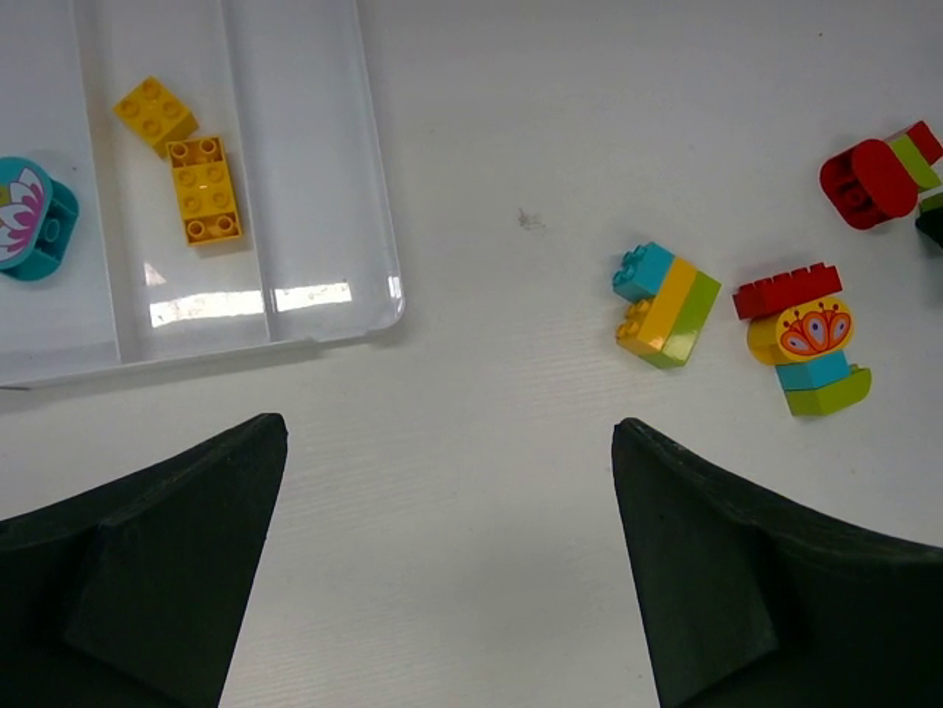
(1) If a printed copy of the photo were rotated by 180 degrees twice, where would the yellow brick at x=643, y=332 be, right or left?
Solution: Right
(2) Suppose the photo fades out column by column, beginning on the right. Is the yellow brick at x=643, y=332 gone before the middle of the picture?
Solution: Yes
